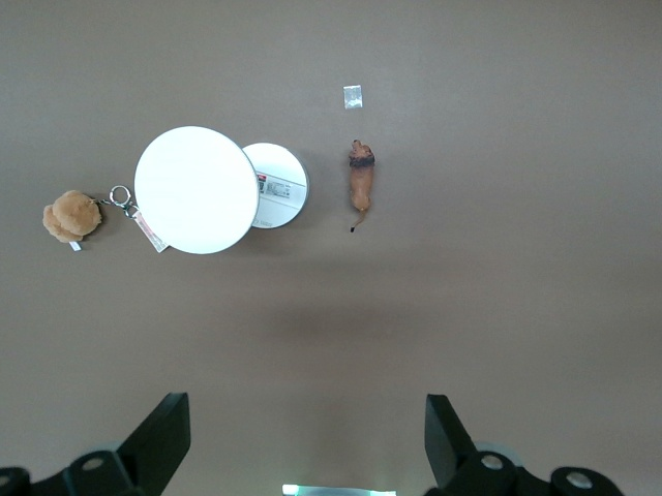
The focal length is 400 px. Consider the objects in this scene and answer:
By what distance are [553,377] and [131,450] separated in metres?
0.676

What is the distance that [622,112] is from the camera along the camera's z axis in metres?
0.550

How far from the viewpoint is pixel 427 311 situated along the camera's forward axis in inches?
24.29

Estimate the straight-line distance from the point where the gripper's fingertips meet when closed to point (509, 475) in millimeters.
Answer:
85

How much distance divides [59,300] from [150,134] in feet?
0.999

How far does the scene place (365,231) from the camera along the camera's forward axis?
59.5 centimetres

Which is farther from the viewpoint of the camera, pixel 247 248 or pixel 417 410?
pixel 417 410

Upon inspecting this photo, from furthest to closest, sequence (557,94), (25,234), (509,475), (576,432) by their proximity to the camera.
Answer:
(576,432)
(25,234)
(557,94)
(509,475)

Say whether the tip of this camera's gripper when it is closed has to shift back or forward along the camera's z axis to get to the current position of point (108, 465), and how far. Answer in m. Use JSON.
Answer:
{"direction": "back", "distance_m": 0.061}

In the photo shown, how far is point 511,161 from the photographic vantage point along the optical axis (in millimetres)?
568

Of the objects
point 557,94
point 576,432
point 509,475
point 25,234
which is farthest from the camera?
point 576,432

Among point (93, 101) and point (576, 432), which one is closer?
point (93, 101)

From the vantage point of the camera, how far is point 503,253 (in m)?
0.595

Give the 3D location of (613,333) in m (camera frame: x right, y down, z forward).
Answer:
(0.433, 0.125, 0.616)

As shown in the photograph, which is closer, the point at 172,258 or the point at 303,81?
the point at 303,81

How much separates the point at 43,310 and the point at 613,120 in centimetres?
90.0

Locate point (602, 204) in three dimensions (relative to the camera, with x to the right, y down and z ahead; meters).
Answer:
(0.389, -0.070, 0.576)

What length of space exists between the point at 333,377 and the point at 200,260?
0.917ft

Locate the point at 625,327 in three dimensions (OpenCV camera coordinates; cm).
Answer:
(44.9, 11.5, 61.3)

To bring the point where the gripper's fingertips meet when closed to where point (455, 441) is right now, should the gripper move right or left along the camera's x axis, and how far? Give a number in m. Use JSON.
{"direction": "right", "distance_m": 0.046}

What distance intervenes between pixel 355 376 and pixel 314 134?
37.9 cm

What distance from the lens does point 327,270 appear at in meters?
0.608

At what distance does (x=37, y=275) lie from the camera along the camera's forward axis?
623mm

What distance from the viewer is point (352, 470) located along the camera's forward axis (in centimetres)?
68.0

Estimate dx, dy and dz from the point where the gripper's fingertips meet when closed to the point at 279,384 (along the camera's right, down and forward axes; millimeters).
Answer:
(-78, 153, 485)

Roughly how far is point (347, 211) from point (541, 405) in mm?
446

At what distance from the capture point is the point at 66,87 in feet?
1.850
